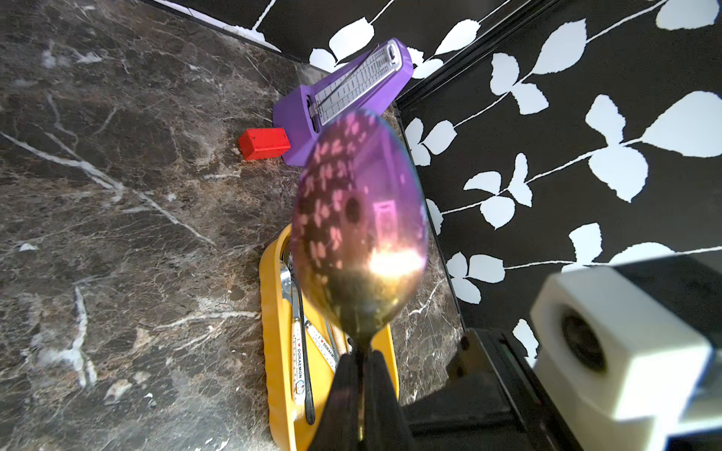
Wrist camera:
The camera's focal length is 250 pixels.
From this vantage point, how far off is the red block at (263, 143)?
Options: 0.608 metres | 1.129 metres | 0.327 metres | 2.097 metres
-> 0.327 metres
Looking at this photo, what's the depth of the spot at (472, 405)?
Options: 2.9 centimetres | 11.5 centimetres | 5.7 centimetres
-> 11.5 centimetres
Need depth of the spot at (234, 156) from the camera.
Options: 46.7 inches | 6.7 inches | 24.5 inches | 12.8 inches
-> 12.8 inches
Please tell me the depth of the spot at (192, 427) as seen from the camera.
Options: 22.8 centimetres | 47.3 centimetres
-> 22.8 centimetres
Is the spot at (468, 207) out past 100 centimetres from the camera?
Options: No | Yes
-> No
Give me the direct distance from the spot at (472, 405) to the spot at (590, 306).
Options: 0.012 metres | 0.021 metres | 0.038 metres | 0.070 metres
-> 0.070 metres
